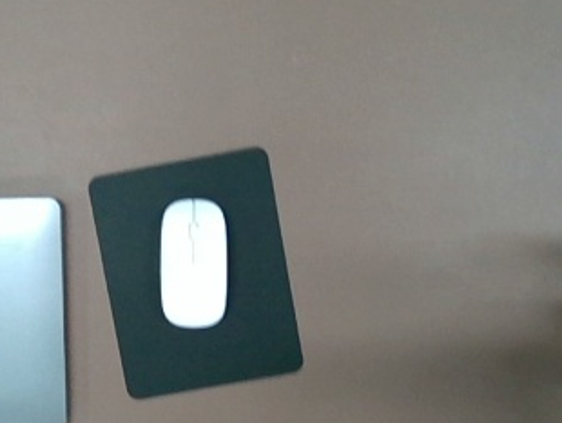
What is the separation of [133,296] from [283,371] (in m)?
0.15

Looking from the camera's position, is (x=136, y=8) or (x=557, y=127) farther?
(x=557, y=127)

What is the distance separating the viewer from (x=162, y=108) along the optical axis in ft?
2.03

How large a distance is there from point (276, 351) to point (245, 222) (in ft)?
0.39

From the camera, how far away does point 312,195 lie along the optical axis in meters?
0.64

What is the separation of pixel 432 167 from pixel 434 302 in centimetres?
12.0

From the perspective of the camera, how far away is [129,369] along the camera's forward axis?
0.62 meters

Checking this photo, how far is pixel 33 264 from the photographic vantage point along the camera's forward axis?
598mm

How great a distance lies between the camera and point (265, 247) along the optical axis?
631 millimetres

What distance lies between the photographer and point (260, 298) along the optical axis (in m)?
0.63

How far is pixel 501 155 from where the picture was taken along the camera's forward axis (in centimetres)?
65.8

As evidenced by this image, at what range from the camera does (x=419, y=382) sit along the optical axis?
65.2 centimetres

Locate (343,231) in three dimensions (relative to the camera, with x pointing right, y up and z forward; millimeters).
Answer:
(54, -18, 641)

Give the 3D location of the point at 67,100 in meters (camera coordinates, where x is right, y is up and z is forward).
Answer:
(-0.188, 0.098, 0.608)

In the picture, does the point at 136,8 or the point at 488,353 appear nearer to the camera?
the point at 136,8

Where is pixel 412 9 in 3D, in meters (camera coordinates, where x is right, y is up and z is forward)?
(0.113, 0.176, 0.645)

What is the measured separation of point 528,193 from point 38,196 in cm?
43.6

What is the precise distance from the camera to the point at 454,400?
0.66 m

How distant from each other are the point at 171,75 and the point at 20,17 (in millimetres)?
142

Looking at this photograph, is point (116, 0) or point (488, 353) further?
point (488, 353)

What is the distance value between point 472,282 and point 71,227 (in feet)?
1.19
